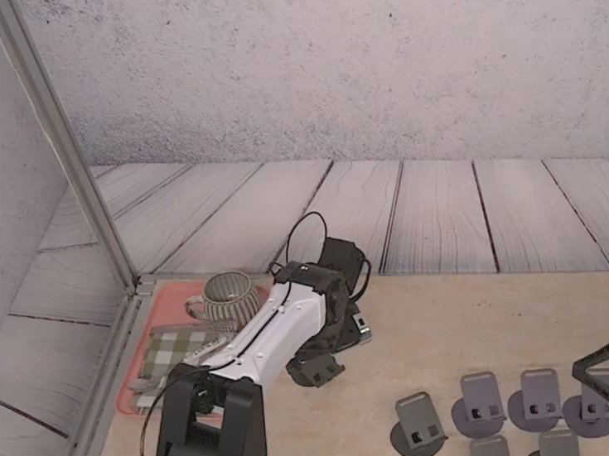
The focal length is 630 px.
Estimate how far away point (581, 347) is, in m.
1.124
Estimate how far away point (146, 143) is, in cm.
105.3
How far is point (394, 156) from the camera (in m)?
1.081
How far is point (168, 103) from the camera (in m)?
0.996
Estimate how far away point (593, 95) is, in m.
0.994
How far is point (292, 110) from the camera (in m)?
1.013
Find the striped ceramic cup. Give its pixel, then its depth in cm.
(224, 296), 118.0 cm
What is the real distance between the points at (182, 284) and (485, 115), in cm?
66.8
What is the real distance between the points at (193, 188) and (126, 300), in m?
0.305
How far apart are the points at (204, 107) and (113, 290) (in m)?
0.446
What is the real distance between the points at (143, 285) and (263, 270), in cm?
24.5
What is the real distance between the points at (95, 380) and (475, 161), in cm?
78.6
